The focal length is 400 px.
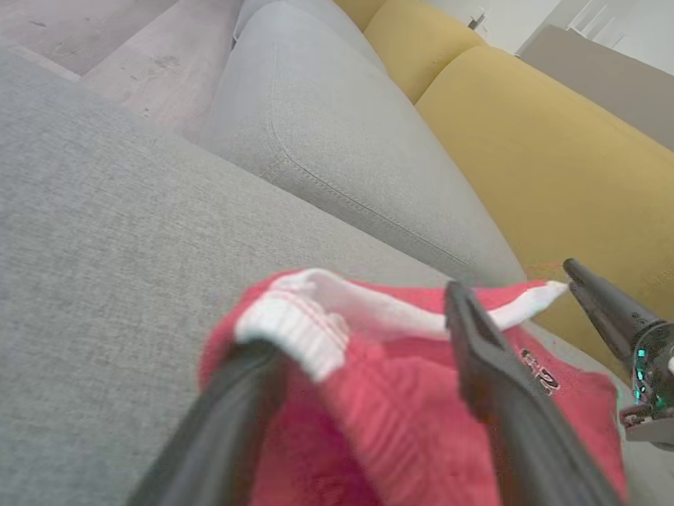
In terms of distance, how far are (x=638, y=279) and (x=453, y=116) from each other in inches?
31.39

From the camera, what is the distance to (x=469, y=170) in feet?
3.487

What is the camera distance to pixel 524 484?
59mm

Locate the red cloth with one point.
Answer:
(385, 426)

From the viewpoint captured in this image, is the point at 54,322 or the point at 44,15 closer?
the point at 54,322

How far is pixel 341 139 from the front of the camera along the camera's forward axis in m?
0.538

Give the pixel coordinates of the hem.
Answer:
(289, 333)

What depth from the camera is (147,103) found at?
3.337 feet

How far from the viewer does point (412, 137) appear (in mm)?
790

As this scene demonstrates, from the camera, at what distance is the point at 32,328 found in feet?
0.395

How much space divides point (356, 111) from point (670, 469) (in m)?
0.621

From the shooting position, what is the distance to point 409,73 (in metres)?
1.593

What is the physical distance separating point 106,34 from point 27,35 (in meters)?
0.266

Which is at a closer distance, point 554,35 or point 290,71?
point 290,71

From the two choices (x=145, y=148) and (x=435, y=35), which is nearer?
(x=145, y=148)

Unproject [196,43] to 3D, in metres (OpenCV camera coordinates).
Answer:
(-0.513, -0.770, 1.528)

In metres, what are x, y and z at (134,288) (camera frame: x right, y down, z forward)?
(-0.073, 0.013, 0.151)

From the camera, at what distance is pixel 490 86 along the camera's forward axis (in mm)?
1160
